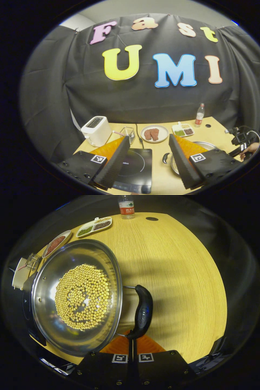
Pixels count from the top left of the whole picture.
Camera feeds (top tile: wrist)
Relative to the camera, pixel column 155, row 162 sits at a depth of 339 mm.
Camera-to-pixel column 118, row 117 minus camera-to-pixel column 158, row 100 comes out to 146 mm.
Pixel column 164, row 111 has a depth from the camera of 701 mm.
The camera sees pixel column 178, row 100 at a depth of 637 mm.
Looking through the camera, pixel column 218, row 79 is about 443 mm away.
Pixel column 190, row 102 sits 606 mm from the camera.
